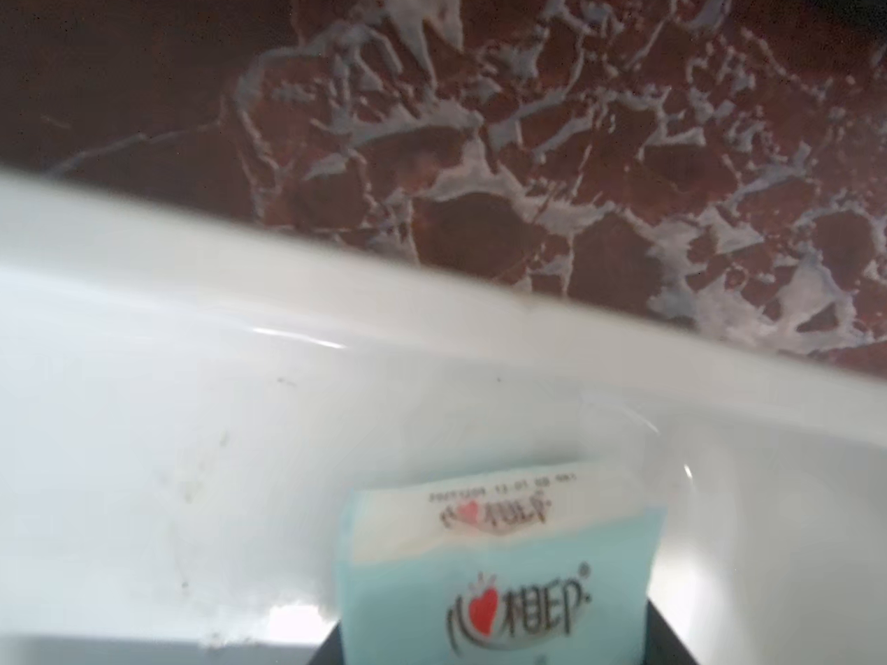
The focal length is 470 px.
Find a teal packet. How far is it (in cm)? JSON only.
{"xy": [470, 616], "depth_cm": 6.6}
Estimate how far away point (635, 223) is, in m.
0.104
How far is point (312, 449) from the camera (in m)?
0.097
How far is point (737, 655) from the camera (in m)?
0.118
